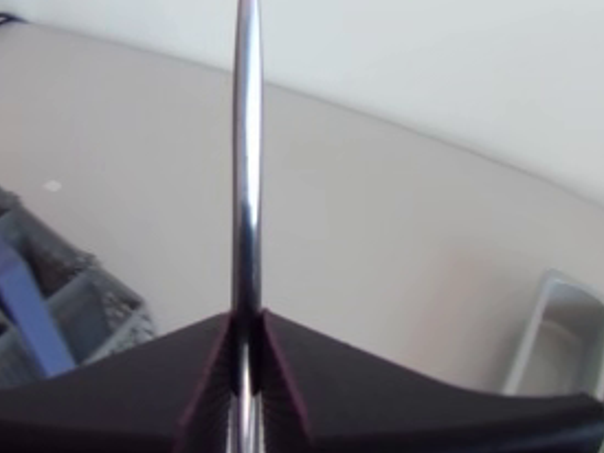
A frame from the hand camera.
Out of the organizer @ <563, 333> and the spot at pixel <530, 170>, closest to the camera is the organizer @ <563, 333>.
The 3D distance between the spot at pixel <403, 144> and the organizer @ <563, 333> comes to 14.0 in.
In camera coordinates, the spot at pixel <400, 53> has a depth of 26.9 in.
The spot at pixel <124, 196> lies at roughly 21.7 in from the camera.
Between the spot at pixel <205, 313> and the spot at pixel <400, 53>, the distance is 18.3 in.
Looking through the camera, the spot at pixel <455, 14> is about 24.1 in away.
